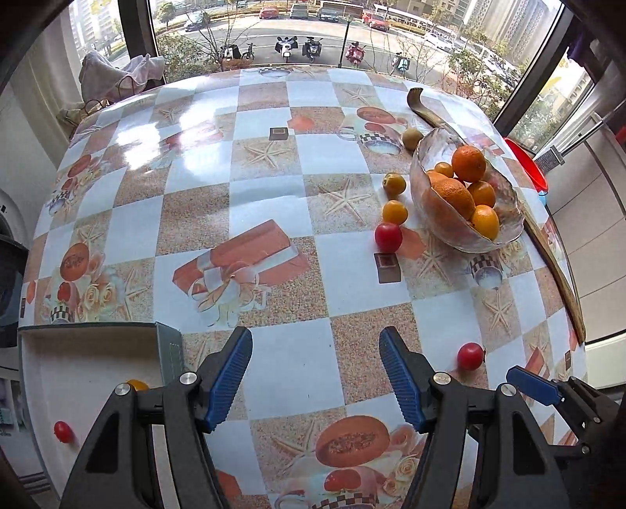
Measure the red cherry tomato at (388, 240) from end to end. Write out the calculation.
Physical span ≈ 2.3 cm
Edges: (388, 222), (388, 252)
Span in pixels = 252 − 222 = 30 px
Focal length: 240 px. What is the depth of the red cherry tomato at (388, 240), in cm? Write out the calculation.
Distance = focal length × physical span ÷ span in pixels = 240 × 2.3 ÷ 30 = 18.4 cm
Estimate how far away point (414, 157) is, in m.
0.175
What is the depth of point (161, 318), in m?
0.151
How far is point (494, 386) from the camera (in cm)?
15.4
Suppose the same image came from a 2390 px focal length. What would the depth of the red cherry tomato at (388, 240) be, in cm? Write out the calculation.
Distance = focal length × physical span ÷ span in pixels = 2390 × 2.3 ÷ 30 = 183.2 cm
